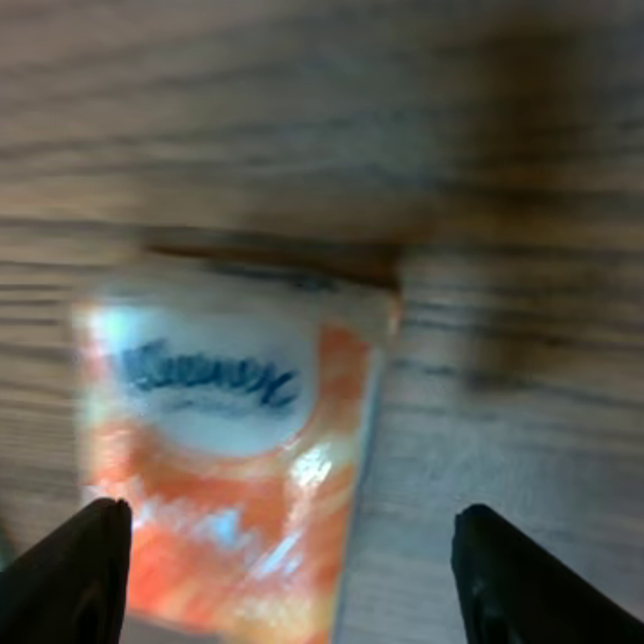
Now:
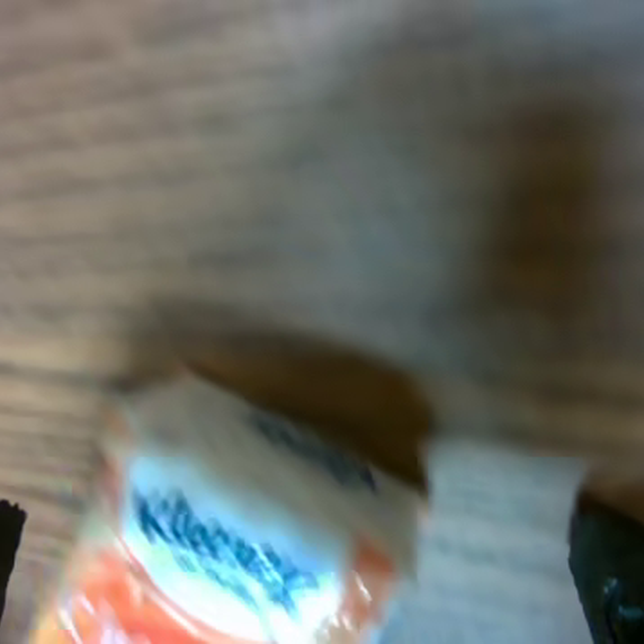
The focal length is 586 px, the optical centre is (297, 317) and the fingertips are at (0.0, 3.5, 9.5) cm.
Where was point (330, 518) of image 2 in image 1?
[297, 318]
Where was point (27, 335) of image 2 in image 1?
out of view
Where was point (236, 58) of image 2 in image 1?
out of view
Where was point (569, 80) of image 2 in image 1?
out of view
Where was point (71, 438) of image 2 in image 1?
[43, 284]
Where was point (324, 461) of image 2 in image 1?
[287, 279]
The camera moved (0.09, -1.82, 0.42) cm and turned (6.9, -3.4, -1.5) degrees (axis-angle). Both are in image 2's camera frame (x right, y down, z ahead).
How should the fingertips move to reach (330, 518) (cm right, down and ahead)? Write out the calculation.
In image 1: (297, 318)
Lens distortion: small
With the camera's turn undone = (297, 318) rotated by (-6.9, 3.4, 1.5) degrees = (331, 389)
Shift in y = 389 - 518 = -129 px
Pixels from centre = 389 - 317 = 72 px
Depth = (focal length · move down - pixels from centre · move ahead) / shift = (586 · (-1.82) - 72 · 0.42) / (-129) = (-1066.52 - 30.24) / (-129) = -1096.76 / (-129) = 8.5 cm
Right of the camera = (x - centre x) · depth / focal length = (330 - 297) · 8.5 / 586 = 0.5 cm
Down from the camera = (y - centre y) · depth / focal length = (518 - 317) · 8.5 / 586 = 2.9 cm
From the fingertips = (right, down, depth) - fingertips = (0.5, 2.9, 8.5) - (0.0, 3.5, 9.5) = (0.5, -0.6, -1.0) cm
Would closing now pinch that exact spot? yes
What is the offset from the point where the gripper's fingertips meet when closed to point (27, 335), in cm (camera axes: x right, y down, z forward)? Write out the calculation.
In image 1: out of view, so can't triangulate
Estimated depth ≈ 11.8 cm
Right of the camera = (x - centre x) · depth / focal length = (27 - 297) · 11.8 / 586 = -5.4 cm
Down from the camera = (y - centre y) · depth / focal length = (335 - 317) · 11.8 / 586 = 0.4 cm
From the fingertips = (right, down, depth) - fingertips = (-5.4, 0.4, 11.8) - (0.0, 3.5, 9.5) = (-5.4, -3.1, 2.3) cm
Would closing now pinch that exact spot? no
